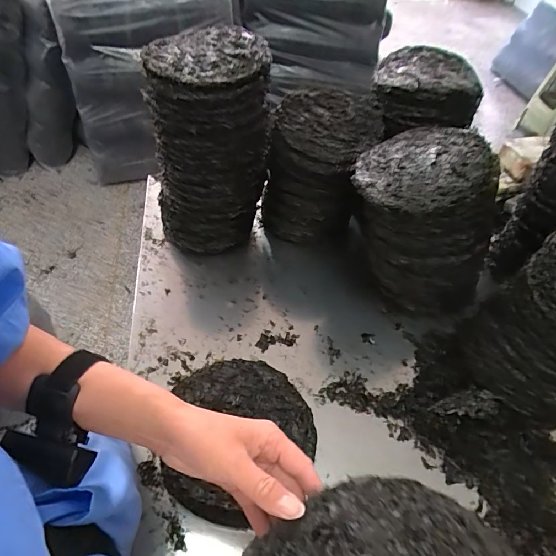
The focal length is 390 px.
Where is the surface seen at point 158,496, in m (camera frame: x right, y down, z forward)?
(-0.165, 0.300, 0.538)

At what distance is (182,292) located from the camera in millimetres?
787

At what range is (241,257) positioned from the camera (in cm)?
86.2

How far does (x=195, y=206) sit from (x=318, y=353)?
367 millimetres

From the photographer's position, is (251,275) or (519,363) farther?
(251,275)

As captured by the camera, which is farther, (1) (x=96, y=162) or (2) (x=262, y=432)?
(1) (x=96, y=162)

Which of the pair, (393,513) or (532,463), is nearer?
(393,513)

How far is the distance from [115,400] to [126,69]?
209.3 cm

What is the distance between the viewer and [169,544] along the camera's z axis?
50.0 centimetres

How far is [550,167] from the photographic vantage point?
2.122ft

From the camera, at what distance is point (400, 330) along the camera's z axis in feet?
2.454

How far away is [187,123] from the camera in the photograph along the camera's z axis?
0.629 meters

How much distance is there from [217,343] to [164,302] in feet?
0.479

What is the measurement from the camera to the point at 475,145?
0.563 meters

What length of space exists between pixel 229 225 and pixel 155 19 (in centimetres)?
152.9

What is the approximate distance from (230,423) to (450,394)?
458mm

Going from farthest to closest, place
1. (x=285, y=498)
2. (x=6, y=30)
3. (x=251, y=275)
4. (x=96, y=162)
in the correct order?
(x=96, y=162) → (x=6, y=30) → (x=251, y=275) → (x=285, y=498)

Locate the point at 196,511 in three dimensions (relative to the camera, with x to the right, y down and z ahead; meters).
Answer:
(-0.112, 0.318, 0.535)

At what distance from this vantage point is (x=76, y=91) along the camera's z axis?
78.18 inches

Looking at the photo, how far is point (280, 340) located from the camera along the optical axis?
724 millimetres

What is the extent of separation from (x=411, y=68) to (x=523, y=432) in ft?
2.146

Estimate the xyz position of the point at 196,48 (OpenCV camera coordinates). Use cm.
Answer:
(-13.5, -37.7, 64.4)

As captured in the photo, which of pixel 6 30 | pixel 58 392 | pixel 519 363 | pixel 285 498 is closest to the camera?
pixel 285 498
